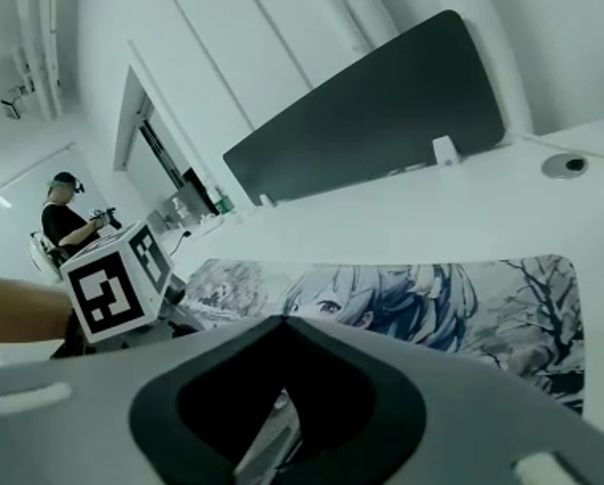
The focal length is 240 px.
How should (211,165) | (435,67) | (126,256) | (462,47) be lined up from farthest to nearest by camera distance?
(211,165) → (435,67) → (462,47) → (126,256)

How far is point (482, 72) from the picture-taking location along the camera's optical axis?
274 millimetres

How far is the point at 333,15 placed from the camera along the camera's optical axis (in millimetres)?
343

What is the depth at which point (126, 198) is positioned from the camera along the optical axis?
2.603 metres

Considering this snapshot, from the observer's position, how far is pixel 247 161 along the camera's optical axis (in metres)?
0.755

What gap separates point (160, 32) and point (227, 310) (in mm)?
1147

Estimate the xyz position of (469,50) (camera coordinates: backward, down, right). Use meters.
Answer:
(-0.259, -0.281, 0.268)

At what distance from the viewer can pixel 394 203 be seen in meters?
0.424

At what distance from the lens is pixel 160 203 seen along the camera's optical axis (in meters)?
2.437

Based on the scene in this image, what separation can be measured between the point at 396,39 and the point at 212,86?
0.733 metres

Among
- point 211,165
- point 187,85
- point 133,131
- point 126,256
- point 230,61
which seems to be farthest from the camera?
point 133,131

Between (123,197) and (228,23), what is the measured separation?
9.468ft

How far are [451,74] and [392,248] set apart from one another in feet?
0.985

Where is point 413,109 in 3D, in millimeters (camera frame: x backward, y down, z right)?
(-380, -236, 210)

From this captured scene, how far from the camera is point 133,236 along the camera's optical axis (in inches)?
6.61

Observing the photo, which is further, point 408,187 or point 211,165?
point 211,165

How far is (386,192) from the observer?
0.476 meters

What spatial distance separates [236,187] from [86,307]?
1022mm

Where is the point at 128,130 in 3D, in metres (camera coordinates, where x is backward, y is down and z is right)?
(-1.695, -0.957, -1.562)

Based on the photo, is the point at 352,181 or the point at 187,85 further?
the point at 187,85

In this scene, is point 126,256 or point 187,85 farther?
point 187,85

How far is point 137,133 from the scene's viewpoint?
1.729 m

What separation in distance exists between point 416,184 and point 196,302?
0.527m
